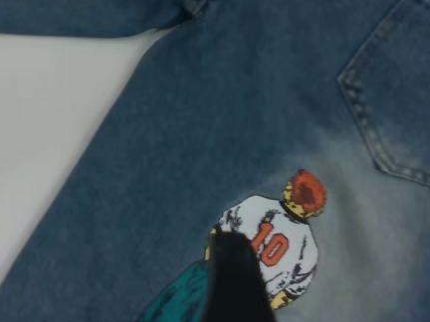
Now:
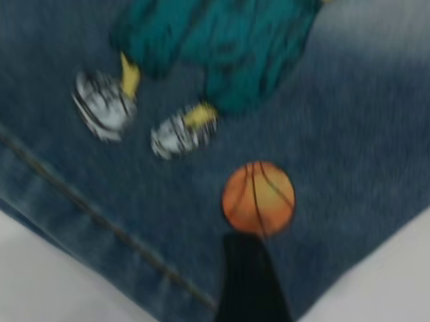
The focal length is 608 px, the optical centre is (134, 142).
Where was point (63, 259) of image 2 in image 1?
out of view
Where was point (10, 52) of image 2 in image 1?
out of view
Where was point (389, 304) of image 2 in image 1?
out of view
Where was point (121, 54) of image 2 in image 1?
out of view
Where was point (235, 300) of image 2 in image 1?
on the gripper
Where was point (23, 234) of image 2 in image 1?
out of view
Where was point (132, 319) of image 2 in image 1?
out of view
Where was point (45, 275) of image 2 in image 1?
out of view
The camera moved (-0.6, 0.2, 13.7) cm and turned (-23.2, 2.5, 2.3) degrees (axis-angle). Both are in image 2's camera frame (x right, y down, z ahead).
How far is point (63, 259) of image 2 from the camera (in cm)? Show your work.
Match in image 1: out of view, so can't triangulate
Estimated depth ~ 23.4 cm
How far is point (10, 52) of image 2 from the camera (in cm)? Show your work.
Match in image 1: out of view, so can't triangulate
Estimated depth ~ 21.1 cm
